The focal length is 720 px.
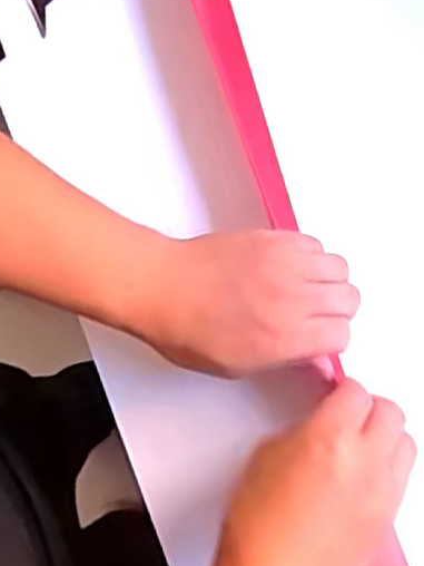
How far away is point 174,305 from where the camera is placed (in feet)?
1.254

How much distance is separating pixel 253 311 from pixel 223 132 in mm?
245

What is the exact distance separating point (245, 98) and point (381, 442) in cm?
26.9

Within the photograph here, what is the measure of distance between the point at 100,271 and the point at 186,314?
0.050 metres

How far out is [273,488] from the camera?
1.179 feet

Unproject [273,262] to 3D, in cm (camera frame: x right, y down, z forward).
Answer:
(3.4, -1.2, 39.5)

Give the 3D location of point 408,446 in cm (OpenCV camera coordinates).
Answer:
(10.4, 8.3, 39.7)

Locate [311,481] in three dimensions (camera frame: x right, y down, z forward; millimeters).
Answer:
(46, 87, 352)

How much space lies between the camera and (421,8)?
54.1 cm

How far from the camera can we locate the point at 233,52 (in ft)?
1.643

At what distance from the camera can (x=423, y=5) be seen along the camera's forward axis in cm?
53.8

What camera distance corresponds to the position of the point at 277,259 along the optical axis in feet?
1.302

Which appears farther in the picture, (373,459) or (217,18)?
(217,18)

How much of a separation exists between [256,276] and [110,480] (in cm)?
89.0

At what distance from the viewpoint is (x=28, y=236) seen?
343mm

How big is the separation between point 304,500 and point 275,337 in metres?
0.078

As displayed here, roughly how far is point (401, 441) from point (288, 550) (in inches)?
3.39

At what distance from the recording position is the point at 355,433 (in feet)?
1.193

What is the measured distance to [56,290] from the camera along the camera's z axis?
14.29 inches
